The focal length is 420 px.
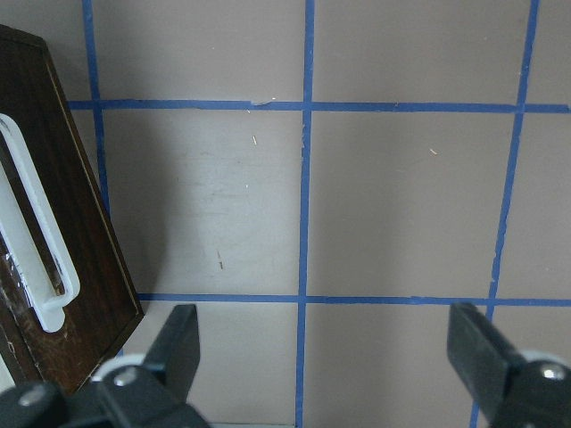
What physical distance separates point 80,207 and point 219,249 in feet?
0.52

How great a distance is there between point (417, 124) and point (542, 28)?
162mm

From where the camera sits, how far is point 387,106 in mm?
467

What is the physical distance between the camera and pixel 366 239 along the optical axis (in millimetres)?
507

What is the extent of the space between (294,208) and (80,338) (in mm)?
259

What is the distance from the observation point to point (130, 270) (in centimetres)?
51.8

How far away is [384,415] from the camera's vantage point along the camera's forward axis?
0.57 metres

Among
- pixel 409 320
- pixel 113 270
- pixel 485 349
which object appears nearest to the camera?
pixel 485 349

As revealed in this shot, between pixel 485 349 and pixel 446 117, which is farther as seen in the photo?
pixel 446 117

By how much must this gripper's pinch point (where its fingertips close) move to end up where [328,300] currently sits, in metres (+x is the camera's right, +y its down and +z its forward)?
(0.034, 0.072, 0.368)

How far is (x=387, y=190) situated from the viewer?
49.1cm

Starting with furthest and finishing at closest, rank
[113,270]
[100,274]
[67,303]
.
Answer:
[113,270], [100,274], [67,303]

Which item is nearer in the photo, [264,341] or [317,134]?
[317,134]

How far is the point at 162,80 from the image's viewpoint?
0.46 meters

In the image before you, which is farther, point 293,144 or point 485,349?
point 293,144

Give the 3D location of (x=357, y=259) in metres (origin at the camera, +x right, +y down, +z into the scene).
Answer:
(0.079, 0.058, 0.514)

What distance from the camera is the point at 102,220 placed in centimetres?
48.1

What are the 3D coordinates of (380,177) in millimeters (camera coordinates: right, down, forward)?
(102, -40, 488)

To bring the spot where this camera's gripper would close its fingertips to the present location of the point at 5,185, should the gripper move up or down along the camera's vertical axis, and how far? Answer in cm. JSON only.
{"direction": "up", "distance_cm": 5.9}

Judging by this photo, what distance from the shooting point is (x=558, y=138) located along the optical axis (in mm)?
474

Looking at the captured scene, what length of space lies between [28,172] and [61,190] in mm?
97

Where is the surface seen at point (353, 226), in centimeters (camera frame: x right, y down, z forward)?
(7.3, 1.7, 50.3)

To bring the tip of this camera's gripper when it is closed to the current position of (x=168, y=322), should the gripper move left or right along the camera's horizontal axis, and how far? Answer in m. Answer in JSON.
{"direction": "left", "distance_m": 0.051}

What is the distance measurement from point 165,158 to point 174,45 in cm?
12.4

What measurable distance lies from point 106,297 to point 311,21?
14.59 inches

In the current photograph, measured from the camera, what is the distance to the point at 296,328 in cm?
53.8

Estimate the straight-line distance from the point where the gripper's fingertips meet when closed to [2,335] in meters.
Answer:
0.27
